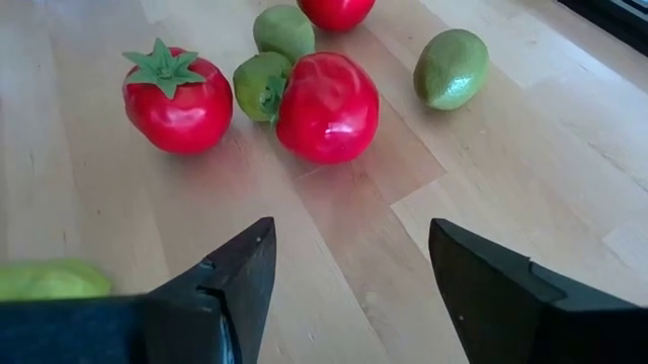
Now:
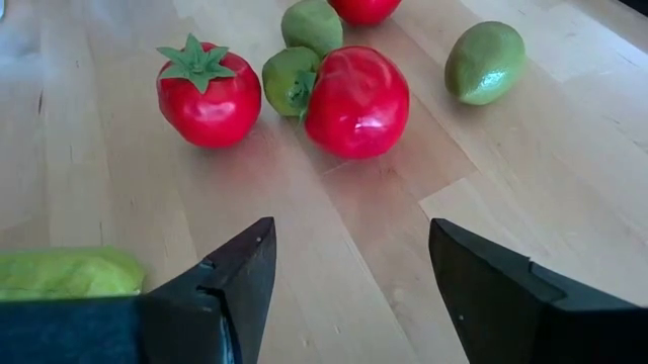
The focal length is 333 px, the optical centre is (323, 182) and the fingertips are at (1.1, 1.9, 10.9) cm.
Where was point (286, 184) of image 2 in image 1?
[259, 190]
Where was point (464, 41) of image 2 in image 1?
[431, 49]
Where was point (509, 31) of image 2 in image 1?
[474, 39]
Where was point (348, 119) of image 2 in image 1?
[319, 125]
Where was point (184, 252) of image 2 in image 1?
[154, 262]
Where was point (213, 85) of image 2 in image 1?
[181, 90]
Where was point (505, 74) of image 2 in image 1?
[471, 80]
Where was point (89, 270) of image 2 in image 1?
[51, 283]
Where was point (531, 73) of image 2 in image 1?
[494, 78]
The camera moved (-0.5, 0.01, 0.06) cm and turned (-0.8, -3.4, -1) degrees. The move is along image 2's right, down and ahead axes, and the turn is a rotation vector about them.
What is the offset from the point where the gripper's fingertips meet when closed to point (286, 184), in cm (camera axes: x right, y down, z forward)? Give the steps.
In image 1: (259, 190)
Lens distortion: small
With the camera's turn undone = (259, 190) rotated by (0.8, 3.4, 1) degrees = (279, 184)
Shift in x = 279 - 286 = -7 px, too small to triangulate
Depth by eye ~ 22.7 cm
Right of the camera = (x - centre x) * depth / focal length = (286 - 323) * 22.7 / 333 = -2.5 cm
Down from the camera = (y - centre y) * depth / focal length = (184 - 182) * 22.7 / 333 = 0.1 cm
From the fingertips = (right, down, depth) - fingertips = (-2.5, 0.1, 22.7) - (1.1, 1.9, 10.9) = (-3.6, -1.8, 11.8) cm
Would closing now pinch that exact spot? no
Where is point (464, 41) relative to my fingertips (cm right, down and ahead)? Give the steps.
In image 1: (431, 49)
Lens distortion: small
With the camera's turn undone = (431, 49) rotated by (0.8, 3.4, 1) degrees = (456, 43)
Shift in x = 456 - 464 = -8 px, too small to triangulate
Depth by eye ~ 22.2 cm
Right of the camera = (x - centre x) * depth / focal length = (464 - 323) * 22.2 / 333 = 9.4 cm
Down from the camera = (y - centre y) * depth / focal length = (41 - 182) * 22.2 / 333 = -9.4 cm
From the fingertips = (right, down, depth) - fingertips = (9.4, -9.4, 22.2) - (1.1, 1.9, 10.9) = (8.3, -11.3, 11.3) cm
Would closing now pinch that exact spot? no
